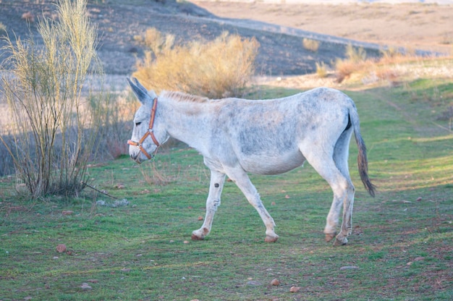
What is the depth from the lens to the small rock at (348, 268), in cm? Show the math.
Opposite edges: (339, 268), (358, 267)
True span across the line of sight ~ 19.2 cm
Span in pixels = sqrt((358 - 339)**2 + (268 - 267)**2) = 19 px
Focal length ~ 1060 px
Distance = focal length * true span / span in pixels = 1060 * 19.2 / 19 = 1071.2 cm
